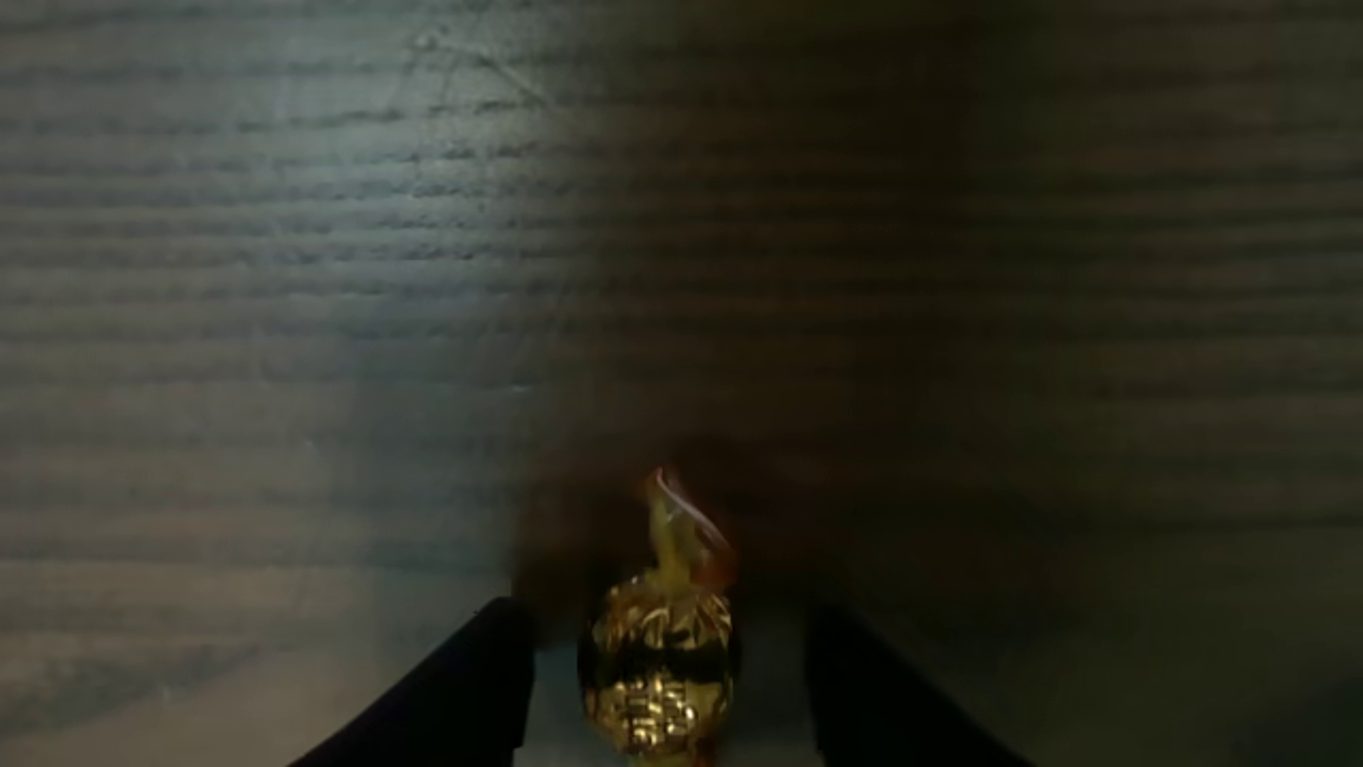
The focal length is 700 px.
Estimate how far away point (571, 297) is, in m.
0.086
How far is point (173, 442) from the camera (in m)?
0.089
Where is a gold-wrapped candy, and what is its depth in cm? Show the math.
Position in the image: (661, 646)
Opposite edges: (597, 617), (731, 617)
Size in pixels = 731 − 597 = 134 px
Actual size ≈ 1.7 cm
Distance from the camera = focal length × actual size ÷ size in pixels = 700 × 1.7 ÷ 134 = 8.9 cm
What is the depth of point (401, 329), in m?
0.087
